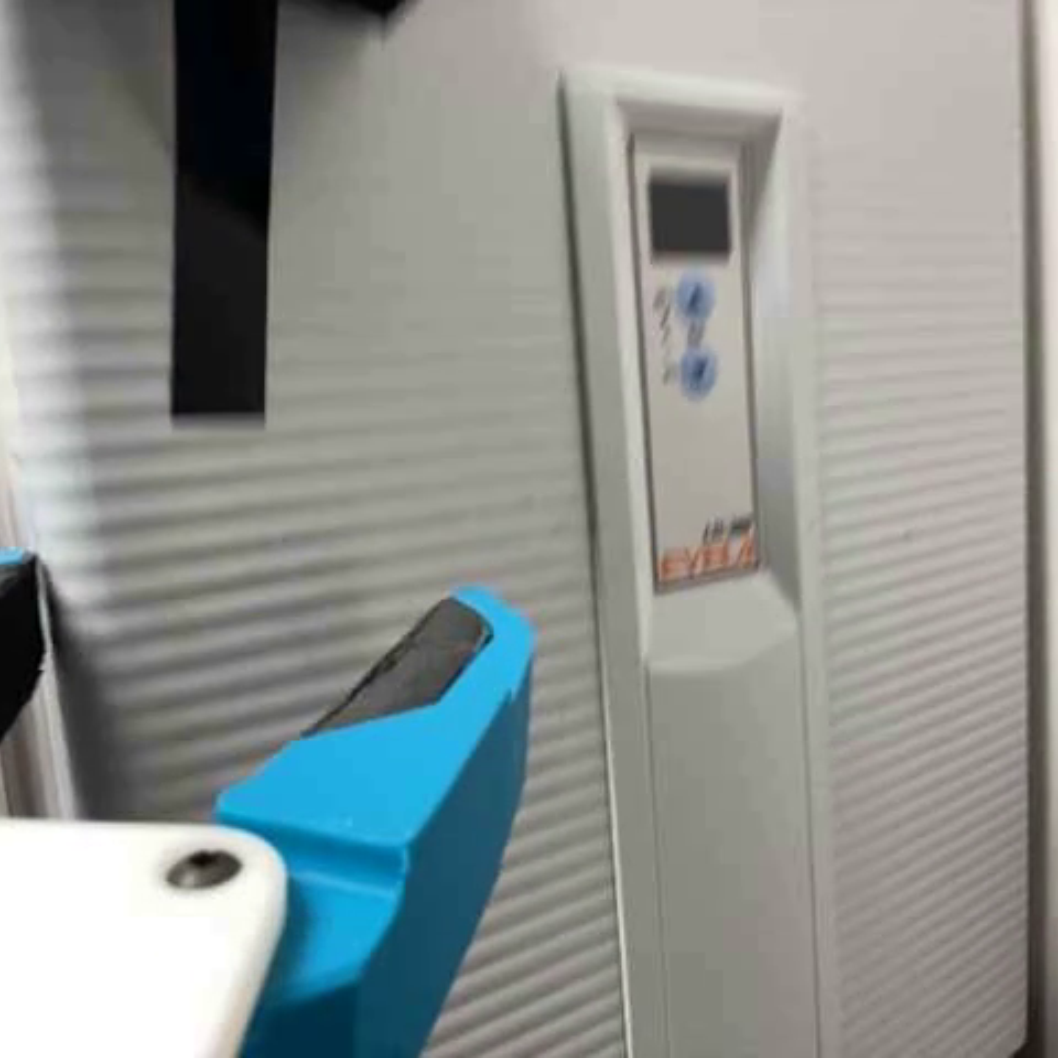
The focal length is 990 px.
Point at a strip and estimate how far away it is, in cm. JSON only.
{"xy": [219, 245], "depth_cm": 20.3}
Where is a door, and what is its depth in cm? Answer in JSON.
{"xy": [400, 483], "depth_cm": 22.6}
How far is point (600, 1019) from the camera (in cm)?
26.5
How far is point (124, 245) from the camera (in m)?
0.194
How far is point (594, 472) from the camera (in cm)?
25.0
